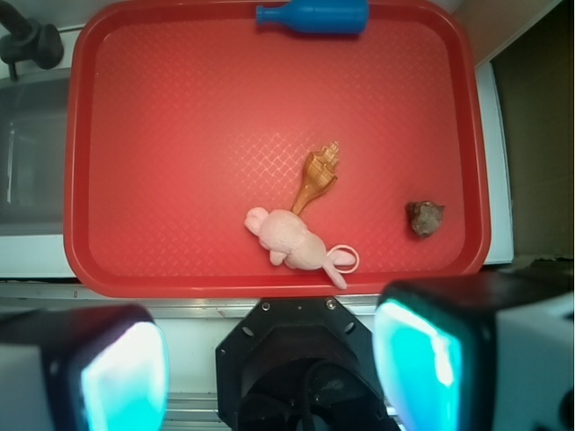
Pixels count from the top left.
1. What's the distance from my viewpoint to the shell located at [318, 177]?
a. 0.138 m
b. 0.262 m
b
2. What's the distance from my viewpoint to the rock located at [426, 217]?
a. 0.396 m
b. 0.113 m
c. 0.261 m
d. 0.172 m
c
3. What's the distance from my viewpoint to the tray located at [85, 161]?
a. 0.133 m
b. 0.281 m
b
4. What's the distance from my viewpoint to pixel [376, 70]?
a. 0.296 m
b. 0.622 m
a
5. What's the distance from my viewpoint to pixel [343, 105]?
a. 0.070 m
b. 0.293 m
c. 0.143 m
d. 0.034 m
b
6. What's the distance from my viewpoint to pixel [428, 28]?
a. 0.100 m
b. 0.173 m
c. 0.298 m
c
